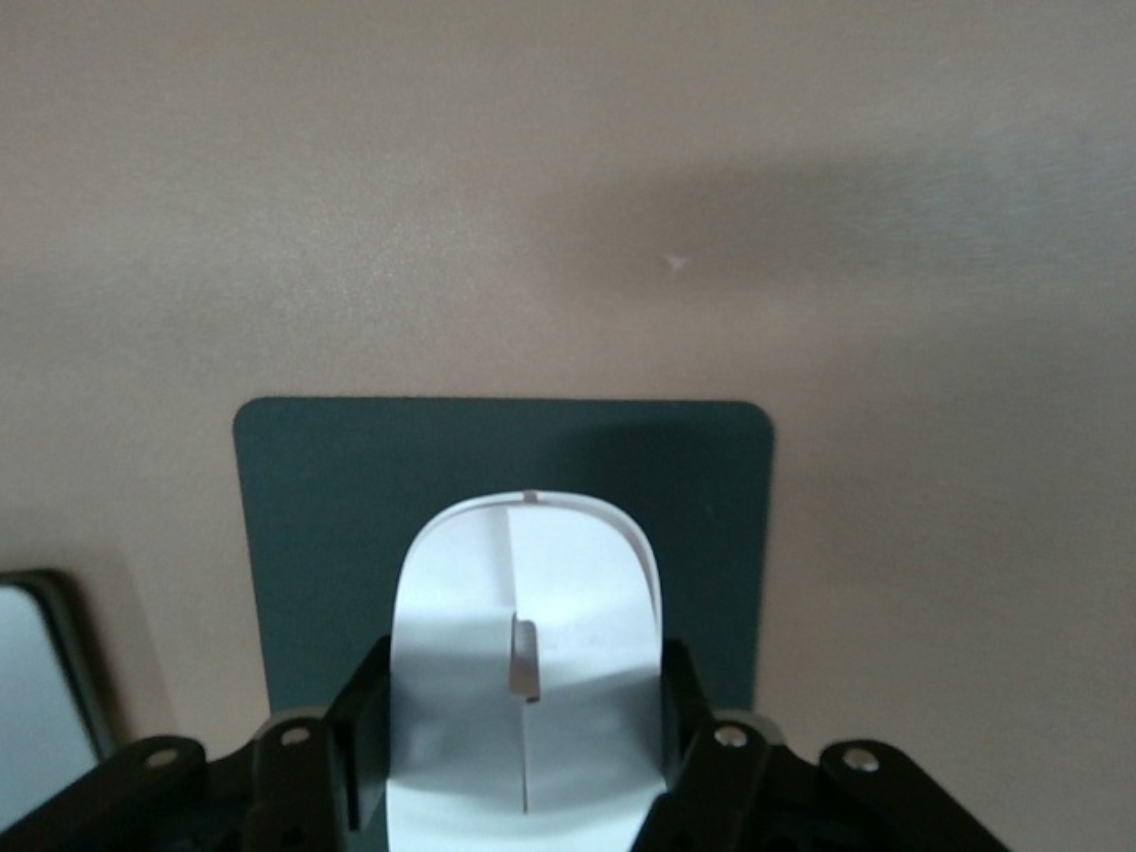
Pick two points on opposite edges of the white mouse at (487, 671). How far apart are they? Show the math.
True span ≈ 5.4 cm
Edge pixels: (393, 671), (659, 671)
Span in pixels = 659 - 393 = 266 px
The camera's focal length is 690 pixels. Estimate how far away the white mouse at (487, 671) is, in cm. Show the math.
Distance from the camera = focal length × true span / span in pixels = 690 × 5.4 / 266 = 14.0 cm
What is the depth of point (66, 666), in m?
0.221
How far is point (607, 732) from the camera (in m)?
0.137
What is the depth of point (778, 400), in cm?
20.0
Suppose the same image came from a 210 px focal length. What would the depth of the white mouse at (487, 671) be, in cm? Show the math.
Distance from the camera = focal length × true span / span in pixels = 210 × 5.4 / 266 = 4.3 cm
